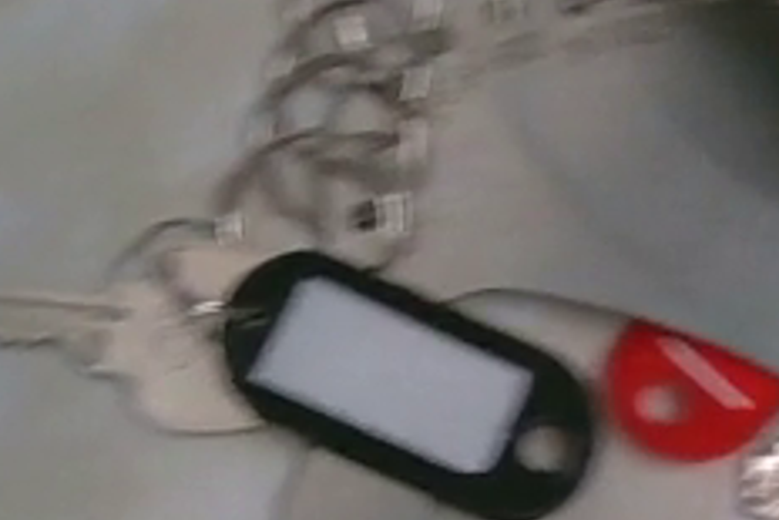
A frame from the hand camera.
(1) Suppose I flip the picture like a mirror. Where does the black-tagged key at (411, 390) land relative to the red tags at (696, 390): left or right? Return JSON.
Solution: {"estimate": "right"}
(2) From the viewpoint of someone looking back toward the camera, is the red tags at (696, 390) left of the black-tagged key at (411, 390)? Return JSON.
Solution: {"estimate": "yes"}
